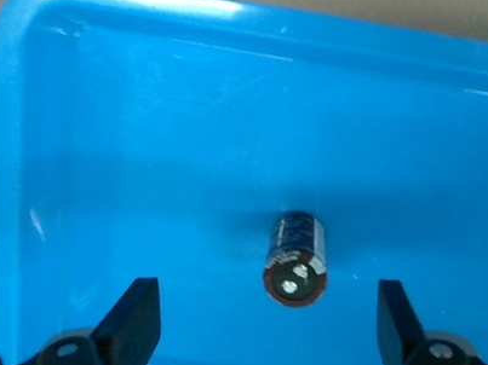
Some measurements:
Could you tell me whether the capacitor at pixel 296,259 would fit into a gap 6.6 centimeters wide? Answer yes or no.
Yes.
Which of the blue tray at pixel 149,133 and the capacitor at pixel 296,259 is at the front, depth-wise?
The capacitor.
